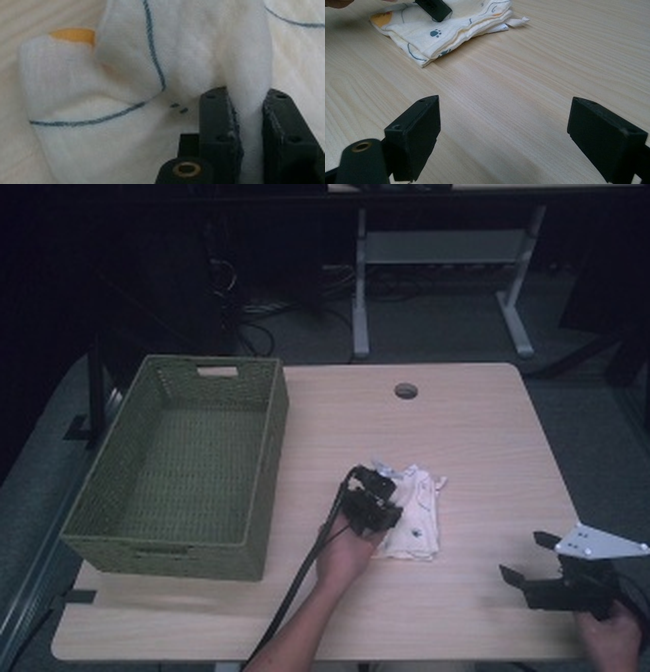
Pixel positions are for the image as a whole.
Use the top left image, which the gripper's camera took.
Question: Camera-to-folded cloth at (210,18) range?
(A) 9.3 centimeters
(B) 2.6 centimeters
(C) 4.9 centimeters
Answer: A

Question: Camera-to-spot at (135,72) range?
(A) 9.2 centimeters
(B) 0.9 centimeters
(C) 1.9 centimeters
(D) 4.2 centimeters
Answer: A

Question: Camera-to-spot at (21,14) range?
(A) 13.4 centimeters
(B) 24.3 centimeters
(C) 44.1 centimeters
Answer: A

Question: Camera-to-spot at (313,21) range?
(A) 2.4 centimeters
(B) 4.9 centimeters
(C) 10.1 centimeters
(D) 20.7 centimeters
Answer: C

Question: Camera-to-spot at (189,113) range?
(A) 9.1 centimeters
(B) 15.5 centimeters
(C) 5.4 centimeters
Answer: A

